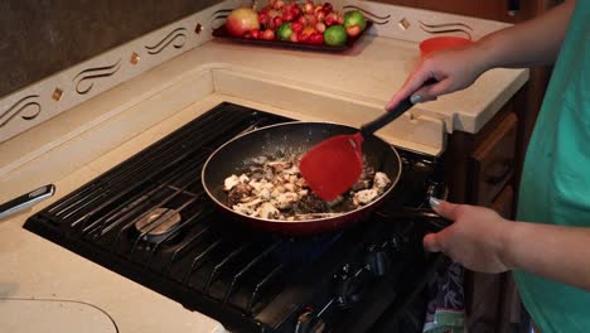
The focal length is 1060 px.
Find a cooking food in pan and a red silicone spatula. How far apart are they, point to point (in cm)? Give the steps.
Cooking food in pan: pixel (295, 144), depth ~ 164.7 cm
Red silicone spatula: pixel (342, 157), depth ~ 154.7 cm
Offset across the image ~ 7.1 cm
Depth offset = 164.7 - 154.7 = 10.0 cm
Distance = sqrt(offset across the image**2 + depth offset**2) = sqrt(7.1**2 + 10.0**2) = 12.3 cm
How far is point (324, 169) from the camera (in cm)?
153.8
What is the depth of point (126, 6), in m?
1.800
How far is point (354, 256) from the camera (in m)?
1.428
